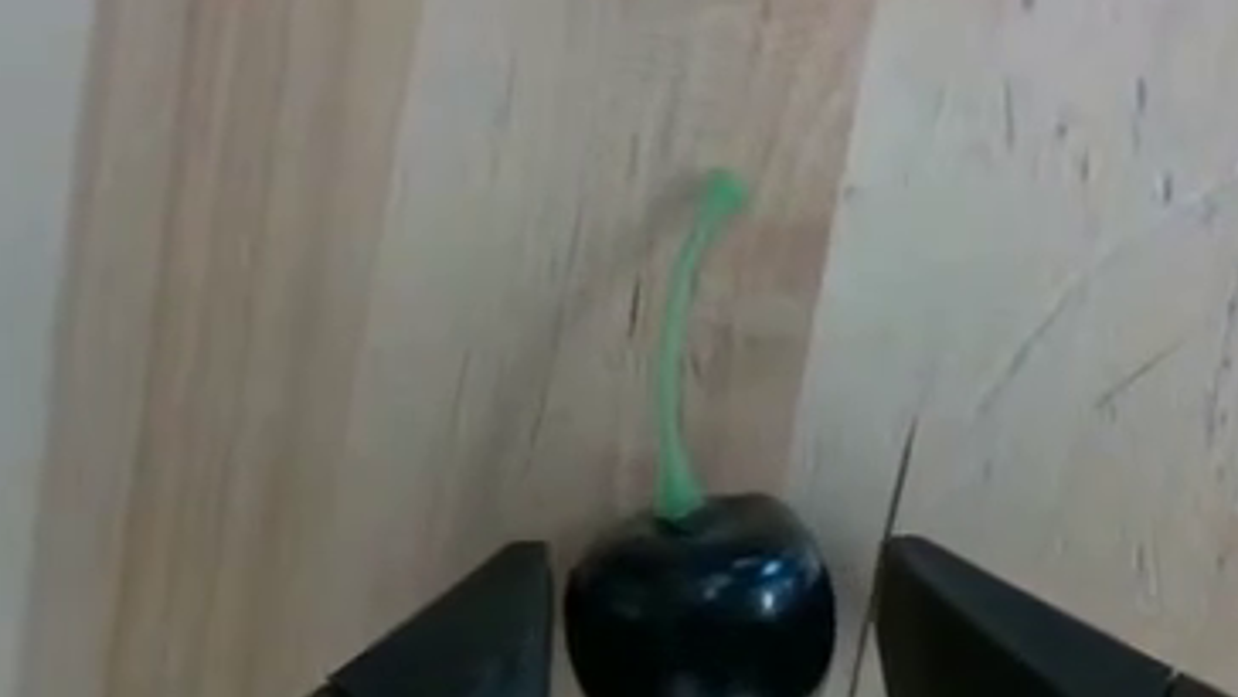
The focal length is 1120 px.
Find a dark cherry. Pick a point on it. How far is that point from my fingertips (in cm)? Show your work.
Where the fingertips would meet: at (740, 604), depth ≈ 10.9 cm
Dark cherry: at (695, 593), depth ≈ 9.4 cm
Ahead = object depth - fingertip depth = 9.4 - 10.9 = -1.5 cm
Right of the fingertips ≈ -0.5 cm
Down from the fingertips ≈ -0.3 cm
Straight-line distance = √(ahead² + right² + down²) = √((-1.5)² + (-0.5)² + (-0.3)²) = 1.6 cm
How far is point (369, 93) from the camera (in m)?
0.110
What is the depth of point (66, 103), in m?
0.110
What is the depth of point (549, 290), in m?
0.111
